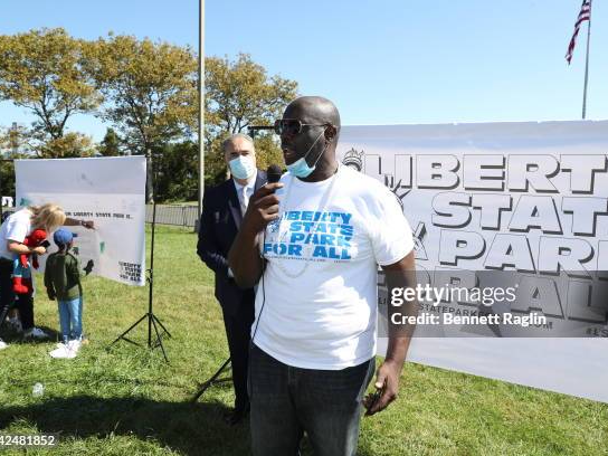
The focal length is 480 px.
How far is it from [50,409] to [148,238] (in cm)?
1367

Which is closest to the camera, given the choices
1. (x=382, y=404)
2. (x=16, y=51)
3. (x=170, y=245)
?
(x=382, y=404)

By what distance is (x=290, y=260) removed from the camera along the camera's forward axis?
6.12 feet

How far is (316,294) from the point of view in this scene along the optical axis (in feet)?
5.95

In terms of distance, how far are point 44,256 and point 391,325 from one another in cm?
604

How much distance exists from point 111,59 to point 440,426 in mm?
30760

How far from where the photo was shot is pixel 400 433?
11.8 feet

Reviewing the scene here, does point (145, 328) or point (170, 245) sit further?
point (170, 245)

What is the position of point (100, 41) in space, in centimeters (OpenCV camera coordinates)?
(-1228, -1121, 2908)

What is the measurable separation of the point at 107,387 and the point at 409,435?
2.69 meters

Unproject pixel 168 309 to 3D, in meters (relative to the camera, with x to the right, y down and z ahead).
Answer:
(-2.06, 1.23, 7.30)

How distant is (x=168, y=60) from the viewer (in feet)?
96.6

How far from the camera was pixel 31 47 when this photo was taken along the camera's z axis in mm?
26283

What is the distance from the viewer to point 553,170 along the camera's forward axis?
2904mm

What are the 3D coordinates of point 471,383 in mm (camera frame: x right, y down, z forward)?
(1615, 1507, 4573)

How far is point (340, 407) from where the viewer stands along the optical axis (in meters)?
1.85

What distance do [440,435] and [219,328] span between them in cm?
350

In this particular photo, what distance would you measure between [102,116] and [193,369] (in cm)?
3036

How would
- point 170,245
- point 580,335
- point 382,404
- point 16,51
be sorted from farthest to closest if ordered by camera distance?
point 16,51, point 170,245, point 580,335, point 382,404

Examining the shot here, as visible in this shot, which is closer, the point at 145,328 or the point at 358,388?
the point at 358,388

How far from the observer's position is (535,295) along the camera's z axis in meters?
3.05

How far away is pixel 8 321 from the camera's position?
6055 mm

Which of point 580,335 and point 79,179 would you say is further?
point 79,179
